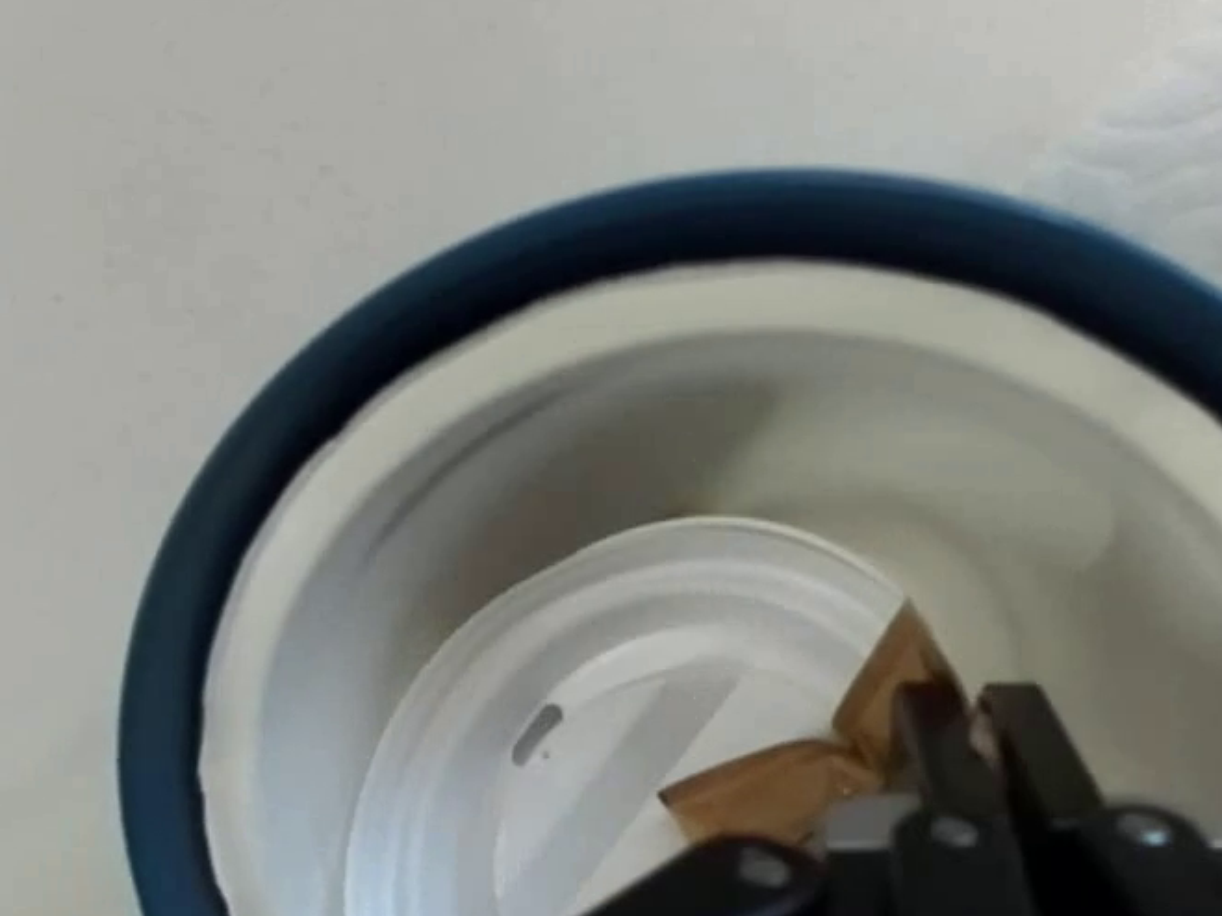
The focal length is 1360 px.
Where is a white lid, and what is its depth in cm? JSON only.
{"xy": [662, 657], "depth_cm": 18.9}
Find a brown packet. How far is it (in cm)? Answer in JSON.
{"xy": [763, 796], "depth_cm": 18.7}
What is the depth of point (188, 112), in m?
0.208
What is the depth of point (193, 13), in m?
0.202
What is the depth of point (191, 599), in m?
0.172
